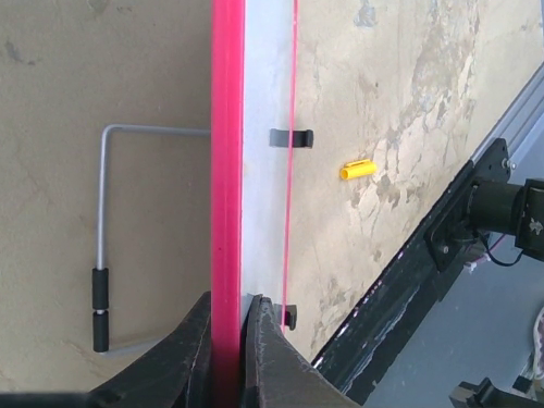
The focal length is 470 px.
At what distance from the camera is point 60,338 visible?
292 mm

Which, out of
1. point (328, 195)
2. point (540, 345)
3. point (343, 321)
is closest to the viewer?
point (328, 195)

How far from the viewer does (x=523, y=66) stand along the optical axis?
0.67 m

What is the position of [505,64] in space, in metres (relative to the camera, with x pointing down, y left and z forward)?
(-0.183, -0.308, 0.631)

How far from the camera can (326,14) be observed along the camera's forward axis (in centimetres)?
39.9

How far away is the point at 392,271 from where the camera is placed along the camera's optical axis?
53.2 cm

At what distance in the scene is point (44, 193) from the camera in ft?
0.89

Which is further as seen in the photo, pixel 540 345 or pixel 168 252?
pixel 540 345

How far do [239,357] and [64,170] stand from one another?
0.22 metres

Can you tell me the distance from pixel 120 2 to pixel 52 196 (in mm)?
123

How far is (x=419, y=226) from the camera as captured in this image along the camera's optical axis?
0.56 metres

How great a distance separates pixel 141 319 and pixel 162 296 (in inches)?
0.85

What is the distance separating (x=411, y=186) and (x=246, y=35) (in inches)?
18.54

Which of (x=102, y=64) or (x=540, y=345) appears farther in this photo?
(x=540, y=345)

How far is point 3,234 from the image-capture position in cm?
26.0

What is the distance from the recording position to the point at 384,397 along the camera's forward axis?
0.56 meters

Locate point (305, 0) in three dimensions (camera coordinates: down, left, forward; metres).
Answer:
(-0.162, -0.026, 0.381)
